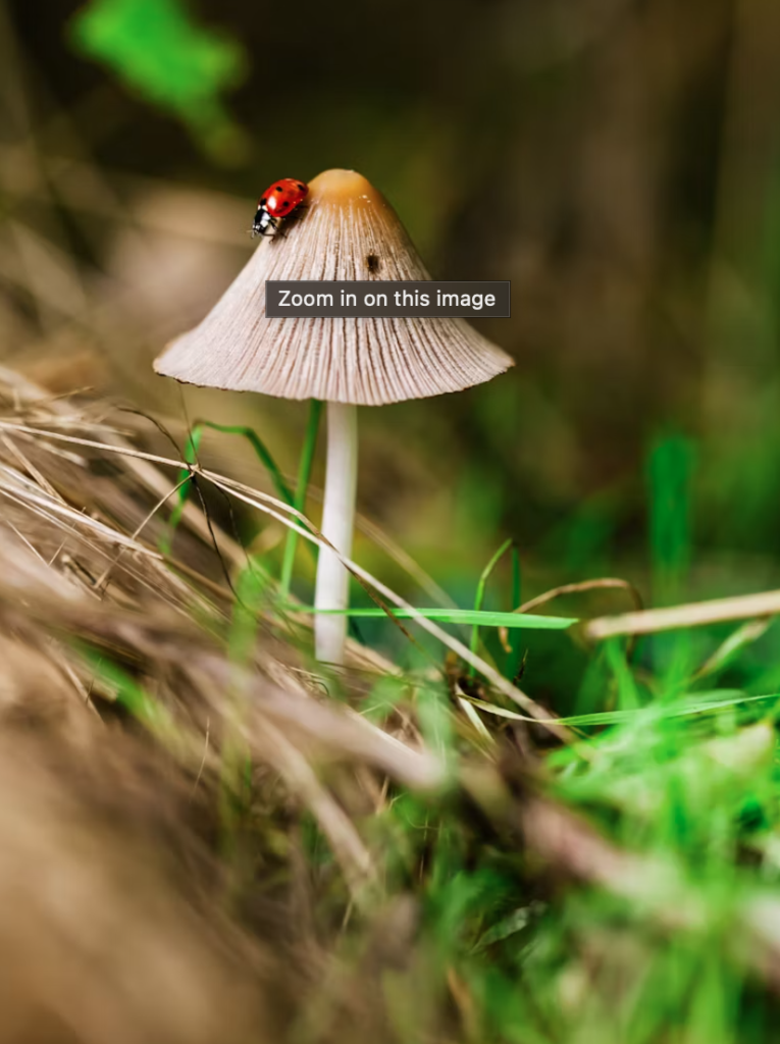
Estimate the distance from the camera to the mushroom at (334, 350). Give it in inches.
About 4.0 in from the camera.

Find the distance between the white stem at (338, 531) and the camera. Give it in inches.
I'd estimate 4.4 in.

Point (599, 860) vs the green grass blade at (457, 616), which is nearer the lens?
Looks like point (599, 860).

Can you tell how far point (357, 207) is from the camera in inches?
The depth is 4.2 in.

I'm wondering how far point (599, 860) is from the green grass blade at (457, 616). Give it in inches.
Looks like 1.1 in.

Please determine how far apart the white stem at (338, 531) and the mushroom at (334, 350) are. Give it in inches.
The distance is about 0.8 in.

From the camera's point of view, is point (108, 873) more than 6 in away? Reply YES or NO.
NO

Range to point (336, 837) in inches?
It's 3.4 in away.

